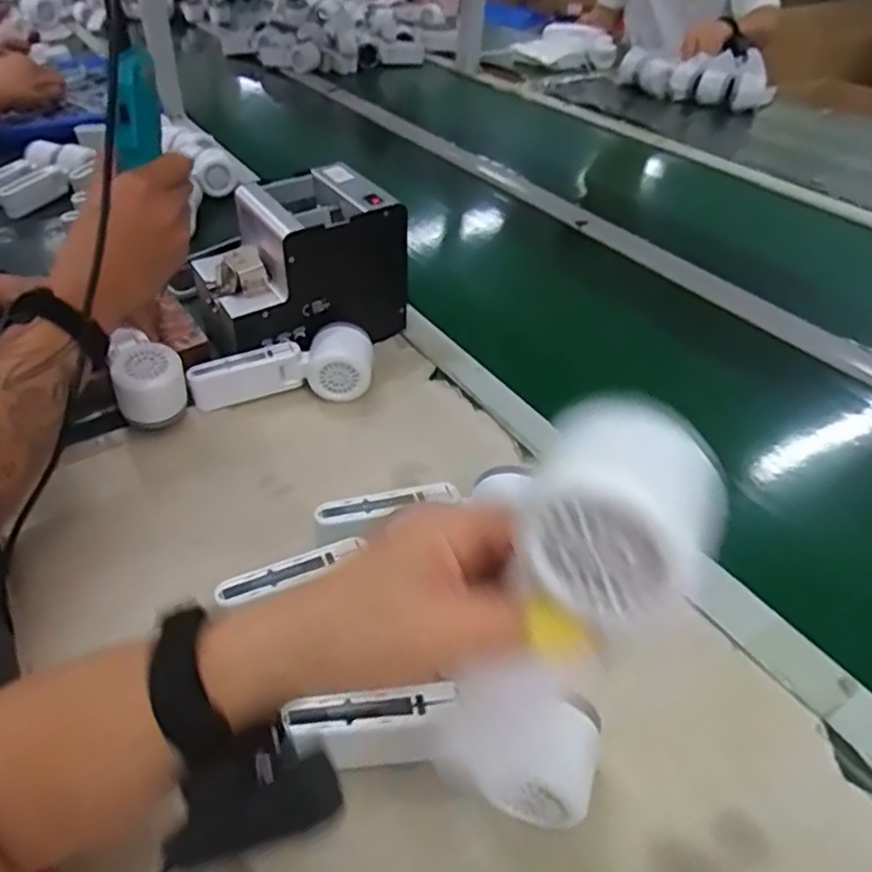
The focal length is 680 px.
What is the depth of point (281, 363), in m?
0.611
